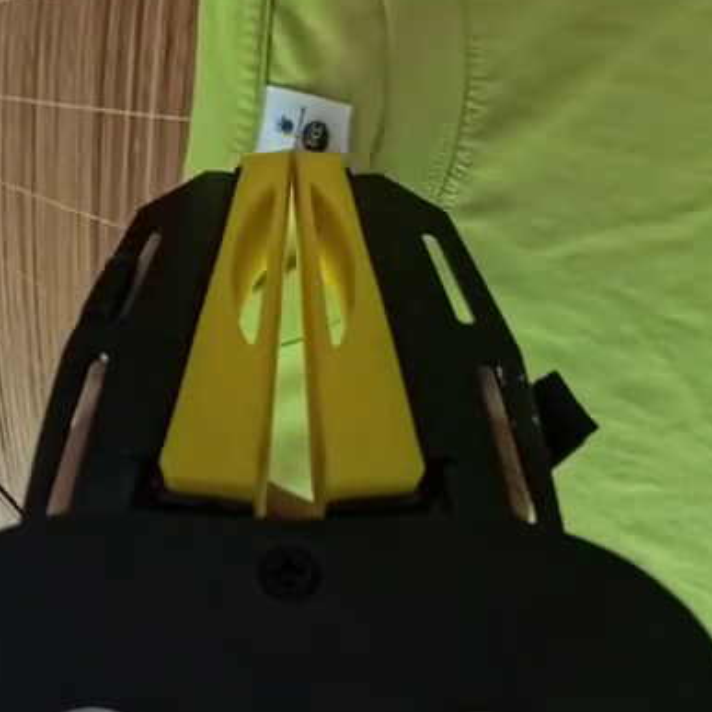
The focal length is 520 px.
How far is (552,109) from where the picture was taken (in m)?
0.134

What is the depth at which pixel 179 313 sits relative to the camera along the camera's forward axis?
0.082 metres

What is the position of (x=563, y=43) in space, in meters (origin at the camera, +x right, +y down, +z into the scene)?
(0.063, -0.083, 0.124)

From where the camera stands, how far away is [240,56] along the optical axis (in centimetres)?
16.4

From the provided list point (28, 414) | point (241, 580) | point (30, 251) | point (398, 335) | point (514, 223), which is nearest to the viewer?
point (241, 580)

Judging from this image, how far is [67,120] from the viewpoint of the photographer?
0.223m

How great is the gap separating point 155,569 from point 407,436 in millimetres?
37

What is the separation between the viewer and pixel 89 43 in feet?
0.645

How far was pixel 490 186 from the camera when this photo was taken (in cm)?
15.1

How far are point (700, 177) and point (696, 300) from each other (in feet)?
0.120

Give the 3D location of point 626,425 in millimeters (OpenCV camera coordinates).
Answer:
(90, 29, 169)

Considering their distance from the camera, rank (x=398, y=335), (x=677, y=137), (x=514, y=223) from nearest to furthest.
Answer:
(x=398, y=335) < (x=677, y=137) < (x=514, y=223)

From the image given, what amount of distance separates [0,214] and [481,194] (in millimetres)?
305

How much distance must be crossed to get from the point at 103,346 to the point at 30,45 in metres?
0.261

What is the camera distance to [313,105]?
163 mm

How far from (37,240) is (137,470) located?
0.271m

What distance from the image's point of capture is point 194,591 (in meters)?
0.054

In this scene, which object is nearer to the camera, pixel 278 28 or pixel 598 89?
pixel 598 89

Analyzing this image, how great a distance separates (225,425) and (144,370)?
1.5 cm

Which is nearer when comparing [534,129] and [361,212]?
[361,212]

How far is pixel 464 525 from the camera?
6.3 centimetres

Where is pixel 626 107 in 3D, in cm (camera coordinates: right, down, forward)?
(7.9, -6.3, 12.6)

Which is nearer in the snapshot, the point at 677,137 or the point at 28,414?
the point at 677,137
